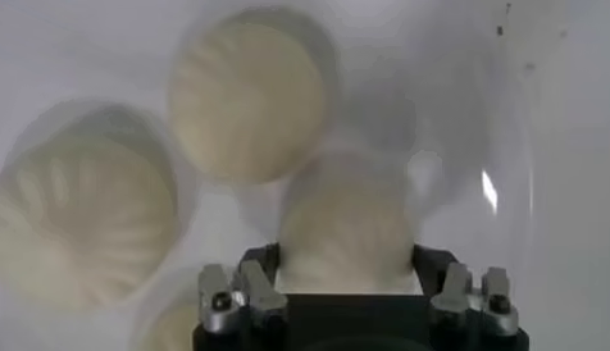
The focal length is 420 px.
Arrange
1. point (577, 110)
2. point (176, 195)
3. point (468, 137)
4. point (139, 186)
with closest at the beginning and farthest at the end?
point (139, 186)
point (176, 195)
point (468, 137)
point (577, 110)

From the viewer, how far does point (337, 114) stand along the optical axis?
0.783 feet

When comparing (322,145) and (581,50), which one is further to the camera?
(581,50)

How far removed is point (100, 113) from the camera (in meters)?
0.216

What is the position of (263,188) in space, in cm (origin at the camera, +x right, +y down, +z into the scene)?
(-2.3, 0.7, 23.8)

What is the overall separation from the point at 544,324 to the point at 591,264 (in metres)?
0.055

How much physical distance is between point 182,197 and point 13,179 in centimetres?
7.6

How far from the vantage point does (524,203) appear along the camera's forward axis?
25.9 centimetres

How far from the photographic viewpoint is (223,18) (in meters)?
0.217

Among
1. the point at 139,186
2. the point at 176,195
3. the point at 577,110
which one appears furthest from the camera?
the point at 577,110

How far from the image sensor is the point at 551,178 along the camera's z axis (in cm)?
27.5

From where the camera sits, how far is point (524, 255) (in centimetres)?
27.1

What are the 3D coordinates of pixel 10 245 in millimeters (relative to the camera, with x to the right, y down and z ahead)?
(-118, 28, 176)

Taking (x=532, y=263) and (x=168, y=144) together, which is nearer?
(x=168, y=144)

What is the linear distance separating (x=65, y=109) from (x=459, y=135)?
21.4 cm

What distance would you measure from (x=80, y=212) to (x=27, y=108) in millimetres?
68

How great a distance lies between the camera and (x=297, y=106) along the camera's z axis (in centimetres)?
21.7

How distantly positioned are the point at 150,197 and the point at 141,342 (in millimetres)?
86

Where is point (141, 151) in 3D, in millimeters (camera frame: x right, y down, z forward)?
(-84, -12, 219)

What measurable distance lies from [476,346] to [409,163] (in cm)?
12.8

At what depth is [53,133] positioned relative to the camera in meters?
0.212

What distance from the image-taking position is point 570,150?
0.903ft

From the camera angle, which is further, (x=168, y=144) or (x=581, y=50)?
(x=581, y=50)
